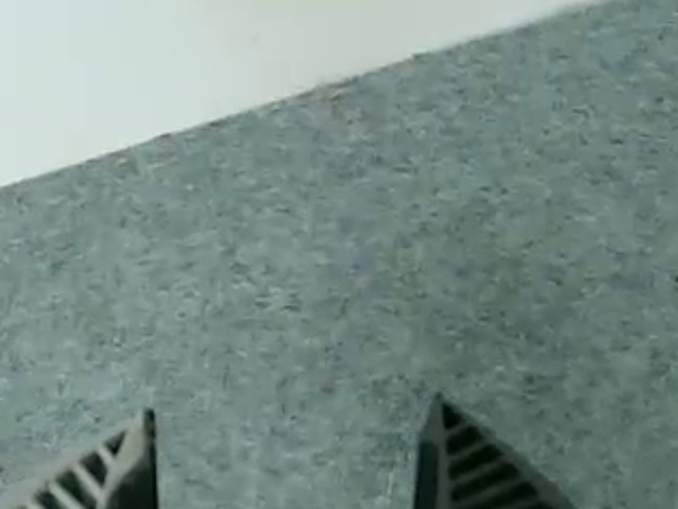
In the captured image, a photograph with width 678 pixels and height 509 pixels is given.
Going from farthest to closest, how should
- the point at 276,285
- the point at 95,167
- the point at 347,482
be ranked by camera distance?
the point at 95,167 > the point at 276,285 > the point at 347,482

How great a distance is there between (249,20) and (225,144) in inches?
2.39

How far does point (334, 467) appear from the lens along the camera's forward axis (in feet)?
1.18

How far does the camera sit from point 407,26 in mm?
441

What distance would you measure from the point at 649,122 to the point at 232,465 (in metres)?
0.23

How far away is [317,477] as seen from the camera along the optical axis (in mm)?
359

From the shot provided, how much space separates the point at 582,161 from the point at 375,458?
0.16 m

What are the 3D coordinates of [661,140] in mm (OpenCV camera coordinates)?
(136, -48, 425)

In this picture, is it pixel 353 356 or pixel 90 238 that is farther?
pixel 90 238

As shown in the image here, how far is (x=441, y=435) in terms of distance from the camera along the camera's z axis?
0.12 metres

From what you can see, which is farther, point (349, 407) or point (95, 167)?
point (95, 167)

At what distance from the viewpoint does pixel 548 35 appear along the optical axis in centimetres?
45.9

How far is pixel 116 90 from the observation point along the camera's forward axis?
413 mm

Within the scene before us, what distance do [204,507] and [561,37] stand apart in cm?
26.7

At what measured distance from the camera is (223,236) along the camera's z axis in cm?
41.5

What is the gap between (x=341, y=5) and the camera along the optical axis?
41.6 centimetres

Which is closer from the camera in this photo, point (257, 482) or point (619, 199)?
point (257, 482)

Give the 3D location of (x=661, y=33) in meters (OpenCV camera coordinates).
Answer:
(0.145, -0.100, 0.454)

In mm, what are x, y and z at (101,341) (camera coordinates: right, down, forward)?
(-98, 36, 392)

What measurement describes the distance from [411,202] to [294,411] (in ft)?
0.35

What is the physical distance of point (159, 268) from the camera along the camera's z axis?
40.8 centimetres

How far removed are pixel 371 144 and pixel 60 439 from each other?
0.18 m

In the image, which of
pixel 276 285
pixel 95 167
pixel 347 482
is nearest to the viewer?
pixel 347 482
